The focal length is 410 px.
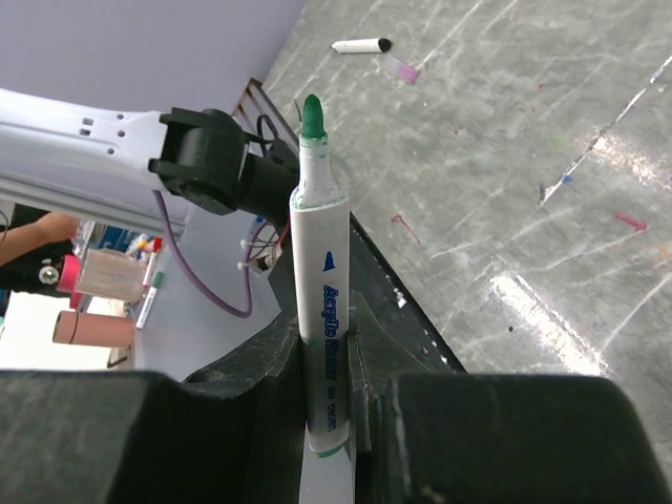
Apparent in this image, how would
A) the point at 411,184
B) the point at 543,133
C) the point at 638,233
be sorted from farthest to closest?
the point at 411,184
the point at 543,133
the point at 638,233

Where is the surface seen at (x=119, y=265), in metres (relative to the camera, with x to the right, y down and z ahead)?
(-0.450, 0.030, 0.820)

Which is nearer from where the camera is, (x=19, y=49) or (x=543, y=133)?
(x=543, y=133)

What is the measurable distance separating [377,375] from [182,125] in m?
0.360

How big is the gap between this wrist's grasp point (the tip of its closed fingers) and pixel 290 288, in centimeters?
29.2

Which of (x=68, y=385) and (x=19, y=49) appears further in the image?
(x=19, y=49)

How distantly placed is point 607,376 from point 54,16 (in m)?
0.690

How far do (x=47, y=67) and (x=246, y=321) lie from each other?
1.433 feet

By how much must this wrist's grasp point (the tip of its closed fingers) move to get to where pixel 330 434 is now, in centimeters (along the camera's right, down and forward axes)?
(0.1, 3.3, -3.5)

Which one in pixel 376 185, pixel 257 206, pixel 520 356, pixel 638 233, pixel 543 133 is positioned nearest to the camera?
pixel 638 233

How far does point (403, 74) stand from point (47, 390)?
1.326 ft

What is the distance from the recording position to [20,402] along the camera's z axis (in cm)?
3.3

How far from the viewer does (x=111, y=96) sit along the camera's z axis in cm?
60.0

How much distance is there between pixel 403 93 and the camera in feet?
1.248

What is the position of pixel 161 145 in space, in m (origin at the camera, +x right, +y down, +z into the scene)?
(-0.163, -0.093, 0.365)

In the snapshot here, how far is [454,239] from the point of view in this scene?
0.984 ft

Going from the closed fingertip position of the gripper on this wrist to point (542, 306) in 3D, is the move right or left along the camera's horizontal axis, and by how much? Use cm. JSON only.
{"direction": "right", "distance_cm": 12.2}

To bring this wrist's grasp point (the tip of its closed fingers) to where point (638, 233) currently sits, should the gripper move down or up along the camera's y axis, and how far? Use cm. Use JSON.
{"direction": "up", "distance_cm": 2.7}

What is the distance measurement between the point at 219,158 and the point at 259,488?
346 millimetres

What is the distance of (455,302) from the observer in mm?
286

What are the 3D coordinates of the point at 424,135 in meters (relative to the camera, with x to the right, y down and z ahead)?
(0.068, -0.096, 0.348)

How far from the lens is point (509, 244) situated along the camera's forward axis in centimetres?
26.6

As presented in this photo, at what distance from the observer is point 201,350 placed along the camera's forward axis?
0.573m

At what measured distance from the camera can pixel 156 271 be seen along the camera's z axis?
802 millimetres

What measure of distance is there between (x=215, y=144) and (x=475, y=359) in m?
0.284

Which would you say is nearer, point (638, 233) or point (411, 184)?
point (638, 233)

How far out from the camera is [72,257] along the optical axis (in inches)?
48.15
